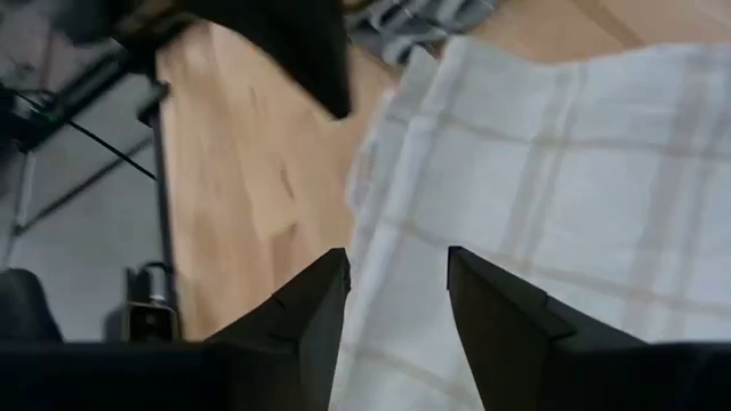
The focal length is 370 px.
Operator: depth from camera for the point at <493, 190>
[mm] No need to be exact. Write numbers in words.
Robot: Two hundred fifty-two millimetres.
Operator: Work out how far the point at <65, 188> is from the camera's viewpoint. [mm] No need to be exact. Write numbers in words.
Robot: Two thousand twenty-nine millimetres.
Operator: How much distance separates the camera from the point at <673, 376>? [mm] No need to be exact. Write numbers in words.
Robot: Thirty-six millimetres.
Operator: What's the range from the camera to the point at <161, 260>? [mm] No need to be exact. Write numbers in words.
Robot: Three hundred sixty-six millimetres.
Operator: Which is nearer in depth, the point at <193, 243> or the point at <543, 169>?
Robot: The point at <543, 169>.
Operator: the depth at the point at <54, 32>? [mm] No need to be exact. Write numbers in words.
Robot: One hundred fifty millimetres.
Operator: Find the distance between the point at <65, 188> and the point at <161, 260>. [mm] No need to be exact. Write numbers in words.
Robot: Two thousand two hundred eleven millimetres.
